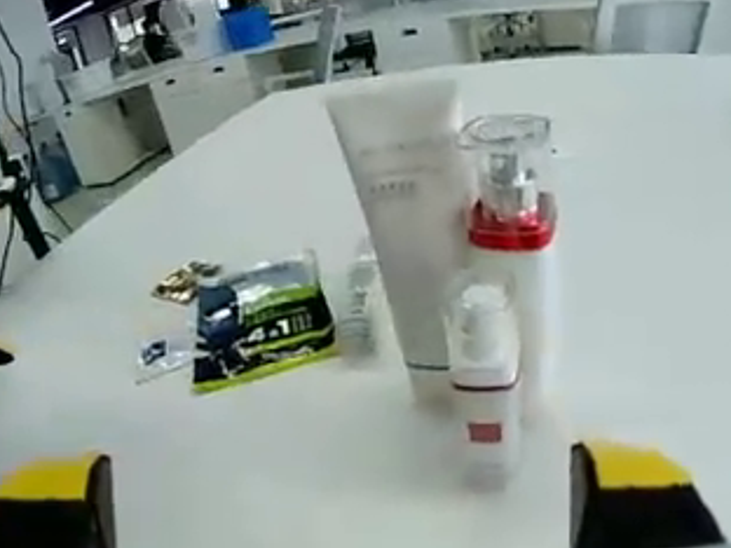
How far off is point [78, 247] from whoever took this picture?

25.7 inches

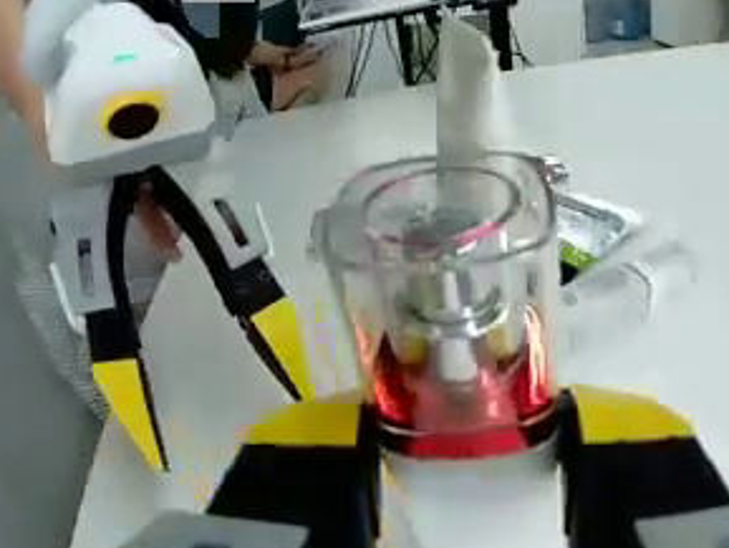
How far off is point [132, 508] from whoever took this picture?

9.2 inches

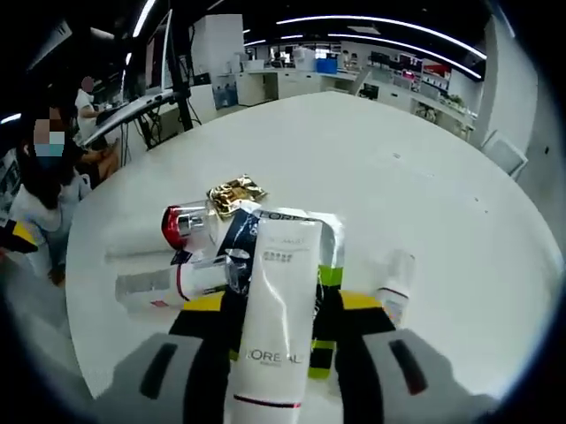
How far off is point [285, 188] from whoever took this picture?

9.3 inches

